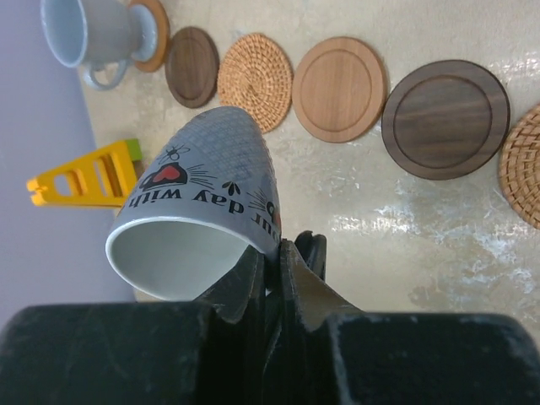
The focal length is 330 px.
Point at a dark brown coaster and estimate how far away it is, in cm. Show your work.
Position in the image: (447, 113)
Edge pixels: (404, 78), (486, 160)
Size in pixels = √((486 − 404)² + (160 − 78)²) = 116 px
True size ≈ 8.7 cm
Depth = focal length × true size ÷ size in pixels = 330 × 8.7 ÷ 116 = 24.7 cm
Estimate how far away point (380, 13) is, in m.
0.26
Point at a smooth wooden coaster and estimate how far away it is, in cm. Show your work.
Position in the image: (340, 78)
Edge pixels: (339, 37), (339, 142)
Size in pixels = 142 − 37 = 105 px
True size ≈ 8.8 cm
Depth = focal length × true size ÷ size in pixels = 330 × 8.8 ÷ 105 = 27.7 cm
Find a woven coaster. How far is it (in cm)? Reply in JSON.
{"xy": [256, 72], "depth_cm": 33.7}
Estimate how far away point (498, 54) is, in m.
0.23
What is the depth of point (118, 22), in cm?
36.0
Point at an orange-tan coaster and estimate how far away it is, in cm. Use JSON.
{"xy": [148, 67], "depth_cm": 42.8}
